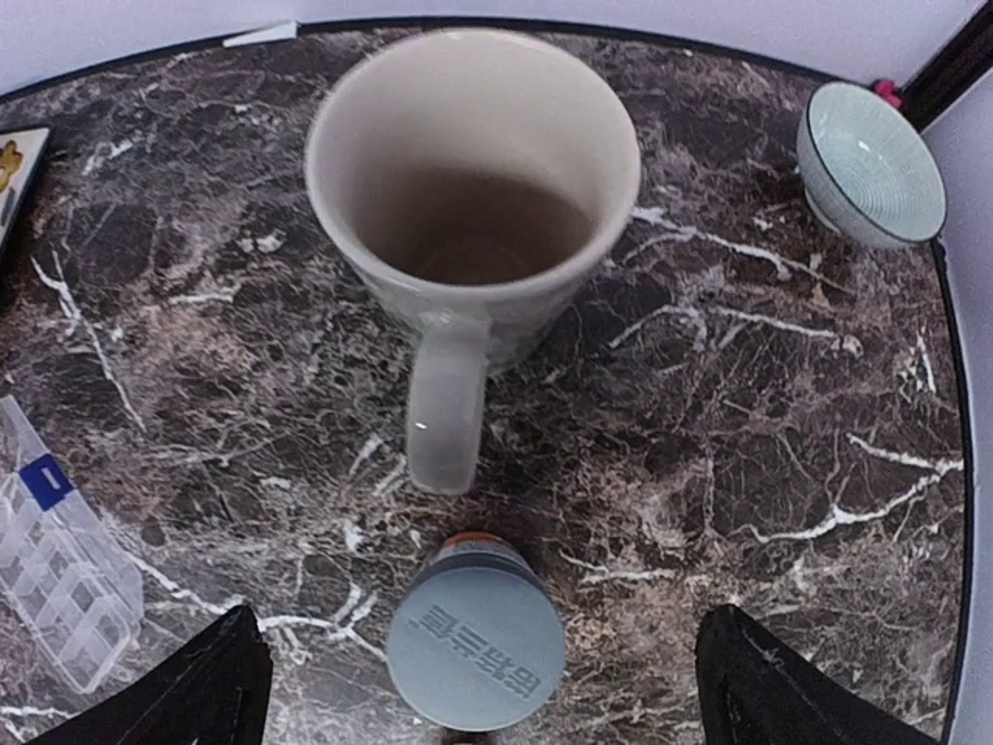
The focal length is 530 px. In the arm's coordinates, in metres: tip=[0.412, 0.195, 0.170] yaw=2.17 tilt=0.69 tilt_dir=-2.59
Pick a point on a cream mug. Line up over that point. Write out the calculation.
Cream mug: pixel (474, 166)
Spot straight below the gripper: (478, 603)
Gap right in the image ≈ 0.000 m
Gap up in the image ≈ 0.150 m
Image right, in the arm's axes = (cos(yaw), sin(yaw)) = (cos(2.17), sin(2.17)) = (-0.564, 0.826)
Image up, in the arm's axes = (-sin(yaw), cos(yaw)) = (-0.826, -0.564)
Move = gap right * image right + gap up * image up = 0.000 * (-0.564, 0.826) + 0.150 * (-0.826, -0.564) = (-0.124, -0.085) m
Target = tip + move = (0.412, 0.195) + (-0.124, -0.085) = (0.288, 0.110) m
Length of the move = sqrt((-0.124)^2 + (-0.085)^2) = 0.150 m
Lined up before the move (within 0.02 m)? 0.150 >= 0.02, so no
